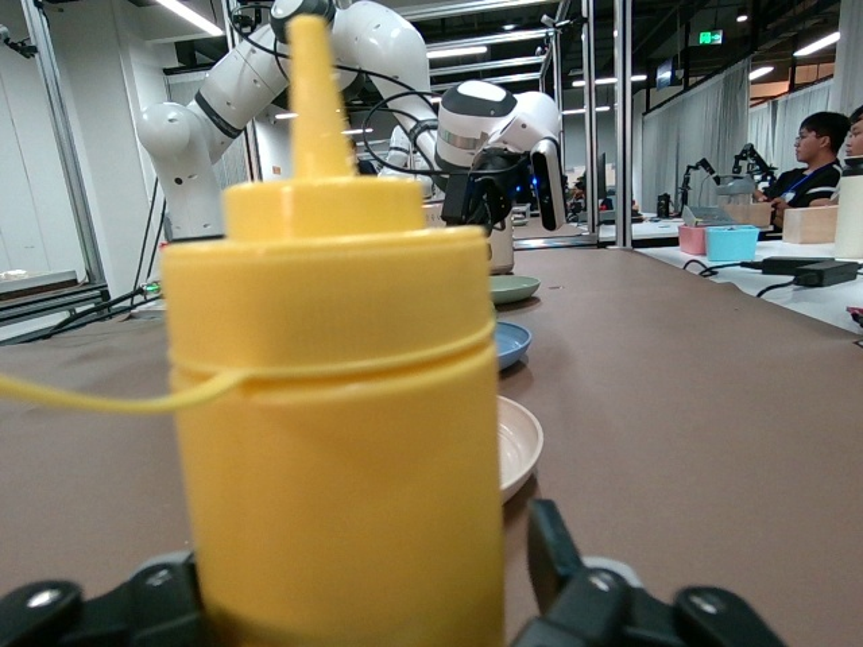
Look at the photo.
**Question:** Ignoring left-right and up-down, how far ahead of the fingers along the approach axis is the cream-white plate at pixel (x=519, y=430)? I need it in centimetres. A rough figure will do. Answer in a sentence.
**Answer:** The forward offset of the cream-white plate at pixel (x=519, y=430) from the gripper's fingertips along the gripper's pointing direction is 19 centimetres.

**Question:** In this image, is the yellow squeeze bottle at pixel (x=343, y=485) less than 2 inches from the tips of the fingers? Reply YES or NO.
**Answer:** NO.

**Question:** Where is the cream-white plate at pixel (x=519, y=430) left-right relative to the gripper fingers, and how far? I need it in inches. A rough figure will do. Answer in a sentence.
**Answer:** To line the gripper up with the cream-white plate at pixel (x=519, y=430), it needs to move 3 inches to the right.

